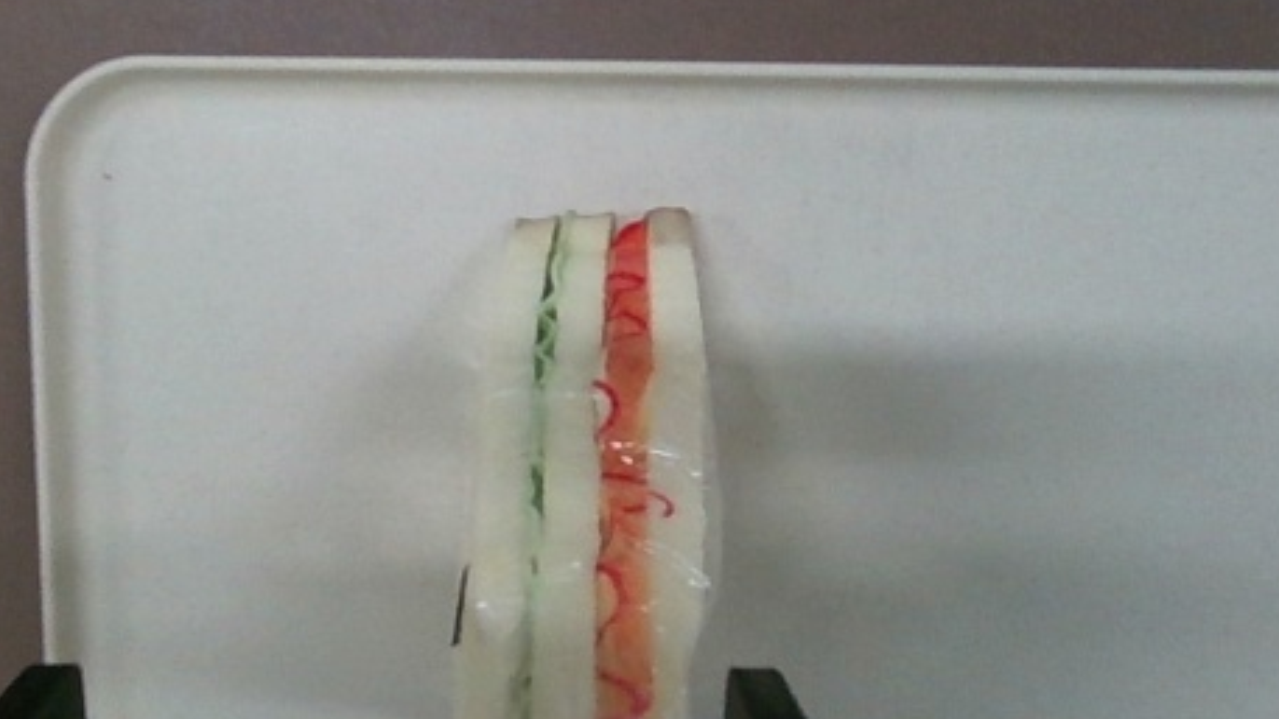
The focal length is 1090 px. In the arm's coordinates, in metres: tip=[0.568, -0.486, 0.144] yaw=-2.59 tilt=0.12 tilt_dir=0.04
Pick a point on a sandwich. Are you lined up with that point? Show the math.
Sandwich: pixel (589, 518)
Spot straight below the gripper: (473, 532)
Gap right in the image ~ 0.026 m
Gap up in the image ~ 0.004 m
Image right, in the arm's axes = (cos(yaw), sin(yaw)) = (cos(-2.59), sin(-2.59)) = (-0.852, -0.524)
Image up, in the arm's axes = (-sin(yaw), cos(yaw)) = (0.524, -0.852)
Move = gap right * image right + gap up * image up = 0.026 * (-0.852, -0.524) + 0.004 * (0.524, -0.852) = (-0.020, -0.017) m
Target = tip + move = (0.568, -0.486) + (-0.020, -0.017) = (0.548, -0.503) m
Length of the move = sqrt((-0.020)**2 + (-0.017)**2) = 0.026 m
Lined up (within 0.02 m)? 0.026 >= 0.02, so no
